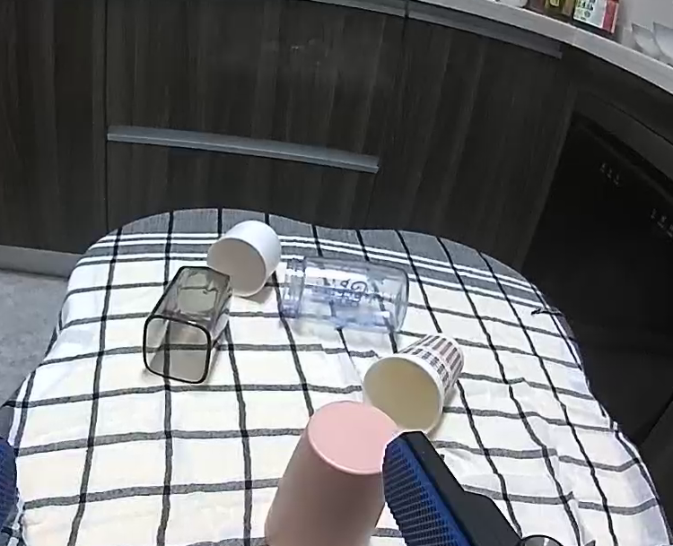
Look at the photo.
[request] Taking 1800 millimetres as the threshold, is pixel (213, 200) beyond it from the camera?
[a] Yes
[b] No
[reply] b
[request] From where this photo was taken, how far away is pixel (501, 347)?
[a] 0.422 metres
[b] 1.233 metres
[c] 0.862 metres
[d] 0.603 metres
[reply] d
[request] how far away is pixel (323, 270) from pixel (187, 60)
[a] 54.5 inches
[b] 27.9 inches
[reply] b
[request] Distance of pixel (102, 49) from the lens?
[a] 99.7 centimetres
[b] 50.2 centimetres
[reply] a
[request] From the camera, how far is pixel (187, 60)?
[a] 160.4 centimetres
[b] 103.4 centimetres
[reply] b
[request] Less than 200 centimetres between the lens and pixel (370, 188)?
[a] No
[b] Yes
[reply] b
